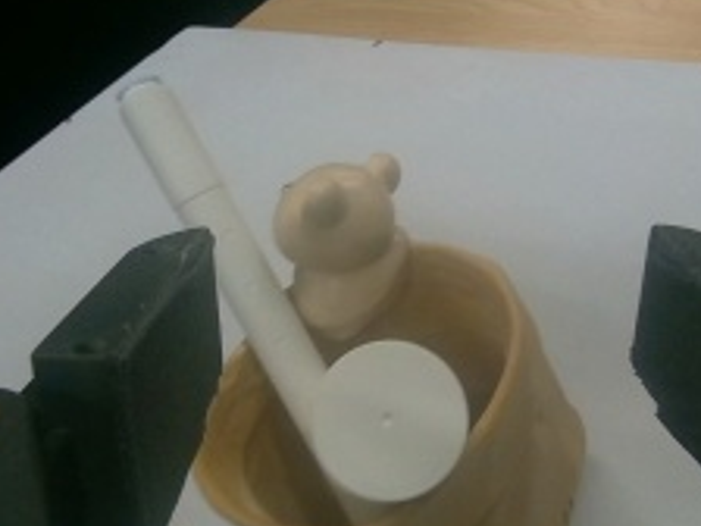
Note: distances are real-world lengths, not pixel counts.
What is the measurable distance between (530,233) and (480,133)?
7.5 centimetres

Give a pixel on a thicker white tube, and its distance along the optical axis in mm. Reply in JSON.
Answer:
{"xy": [392, 421], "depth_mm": 113}

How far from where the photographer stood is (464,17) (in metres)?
0.447

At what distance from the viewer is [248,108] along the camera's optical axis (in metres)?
0.415

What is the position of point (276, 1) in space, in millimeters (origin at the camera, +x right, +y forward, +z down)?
(-61, 581, -220)

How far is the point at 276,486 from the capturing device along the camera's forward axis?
15.8 cm

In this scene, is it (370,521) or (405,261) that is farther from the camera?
(405,261)

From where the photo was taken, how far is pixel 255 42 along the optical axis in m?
0.484

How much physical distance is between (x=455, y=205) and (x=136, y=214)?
17.9cm

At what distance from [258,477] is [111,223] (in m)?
0.253

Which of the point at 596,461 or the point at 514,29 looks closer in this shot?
the point at 596,461

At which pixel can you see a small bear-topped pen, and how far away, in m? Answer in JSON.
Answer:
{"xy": [342, 242], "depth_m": 0.146}

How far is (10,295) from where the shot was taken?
353 millimetres

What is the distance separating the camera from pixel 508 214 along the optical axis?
0.271m

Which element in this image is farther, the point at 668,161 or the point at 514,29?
the point at 514,29

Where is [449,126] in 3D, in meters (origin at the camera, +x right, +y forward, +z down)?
(0.048, 0.329, -0.066)

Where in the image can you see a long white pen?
[226,258]

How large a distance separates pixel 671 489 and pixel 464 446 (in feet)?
0.321

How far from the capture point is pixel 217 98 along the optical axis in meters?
0.438

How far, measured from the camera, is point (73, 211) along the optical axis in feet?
1.300
